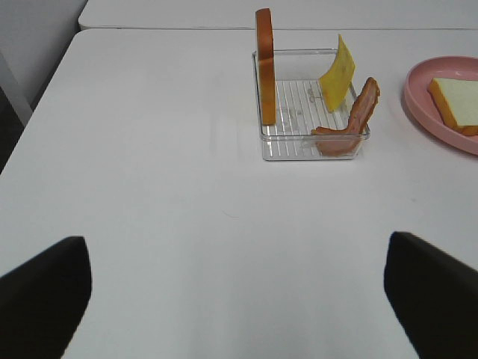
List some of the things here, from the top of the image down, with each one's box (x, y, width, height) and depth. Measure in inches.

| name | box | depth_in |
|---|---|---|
| bread slice | [255, 8, 21, 118] | 18.0 |
| clear plastic basket | [252, 49, 118, 112] | 21.5 |
| pink plate | [404, 56, 74, 100] | 21.4 |
| bread slice | [428, 78, 50, 58] | 20.5 |

